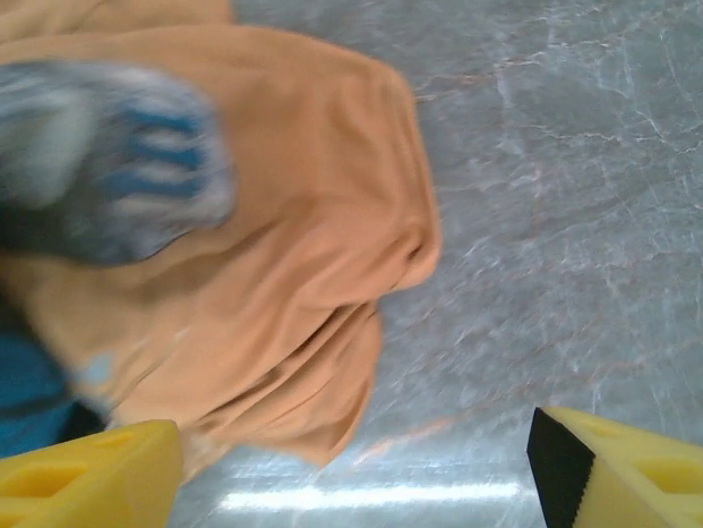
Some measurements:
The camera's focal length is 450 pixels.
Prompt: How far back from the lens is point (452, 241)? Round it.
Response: ~9in

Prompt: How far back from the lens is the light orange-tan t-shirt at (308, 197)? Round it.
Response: ~8in

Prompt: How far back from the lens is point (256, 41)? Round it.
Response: ~8in

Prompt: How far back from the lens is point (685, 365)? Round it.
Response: ~9in

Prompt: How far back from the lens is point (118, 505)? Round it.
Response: ~3in

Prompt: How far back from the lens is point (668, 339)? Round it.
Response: ~9in

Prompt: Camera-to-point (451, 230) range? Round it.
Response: ~9in

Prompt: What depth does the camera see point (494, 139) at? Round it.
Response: ~9in

